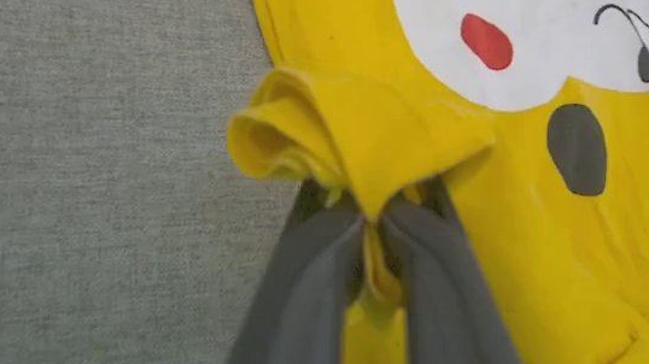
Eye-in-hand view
* **the spot at pixel (409, 193) z-depth (centimeters):** 8.5
* **the spot at pixel (409, 193)–the spot at pixel (220, 305) distance (centimeters):** 8.8
* **camera range to the spot at pixel (305, 11) (centimeters):** 18.2
* **the spot at pixel (24, 232) depth estimate (centimeters):** 14.6
* **estimated depth of the spot at pixel (104, 250) (centimeters):** 15.1
* **the spot at pixel (165, 309) range from camera (centimeters):** 15.3
* **depth reading for the spot at pixel (181, 53) (centimeters):** 16.9
